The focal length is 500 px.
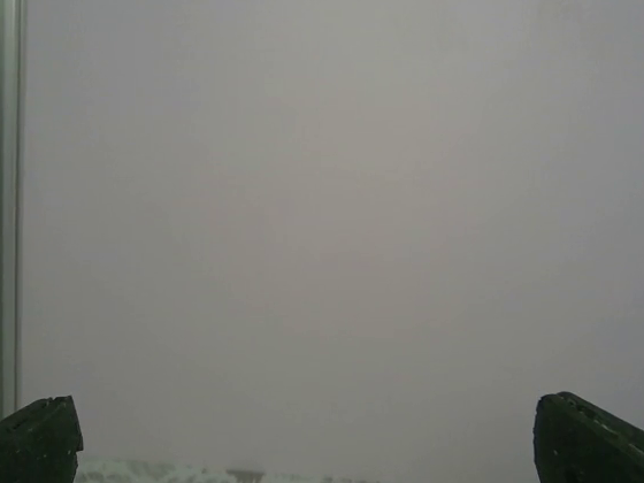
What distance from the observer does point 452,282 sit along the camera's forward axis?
69.6 cm

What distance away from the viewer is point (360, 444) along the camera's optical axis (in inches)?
29.79

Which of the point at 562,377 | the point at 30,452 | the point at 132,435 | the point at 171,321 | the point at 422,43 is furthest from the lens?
the point at 562,377

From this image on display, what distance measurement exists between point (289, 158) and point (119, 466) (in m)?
0.508

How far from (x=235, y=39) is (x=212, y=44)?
0.090 ft

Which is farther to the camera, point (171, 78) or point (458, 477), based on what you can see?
point (458, 477)

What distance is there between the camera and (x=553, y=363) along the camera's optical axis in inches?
29.60

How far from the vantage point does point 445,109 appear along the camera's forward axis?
62.8 centimetres

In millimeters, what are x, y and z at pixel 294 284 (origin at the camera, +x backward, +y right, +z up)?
(-672, -38, -58)

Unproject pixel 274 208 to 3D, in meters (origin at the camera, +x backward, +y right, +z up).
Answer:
(-0.639, -0.062, 0.042)

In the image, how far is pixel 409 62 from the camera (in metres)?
0.606

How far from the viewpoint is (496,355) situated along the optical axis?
0.737 meters

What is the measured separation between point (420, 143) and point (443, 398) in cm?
37.8

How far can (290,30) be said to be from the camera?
58.1 centimetres

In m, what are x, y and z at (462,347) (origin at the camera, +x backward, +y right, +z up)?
(-0.727, 0.201, -0.153)

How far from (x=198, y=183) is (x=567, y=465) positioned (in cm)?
58.0

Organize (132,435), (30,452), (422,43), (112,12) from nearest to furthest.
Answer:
1. (30,452)
2. (112,12)
3. (422,43)
4. (132,435)

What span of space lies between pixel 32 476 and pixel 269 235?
57.3cm

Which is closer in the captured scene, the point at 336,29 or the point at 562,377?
the point at 336,29

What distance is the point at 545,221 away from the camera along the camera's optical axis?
685mm

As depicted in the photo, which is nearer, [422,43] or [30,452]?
[30,452]

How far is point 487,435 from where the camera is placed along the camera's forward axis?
0.776 m

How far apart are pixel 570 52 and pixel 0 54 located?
2.190 feet
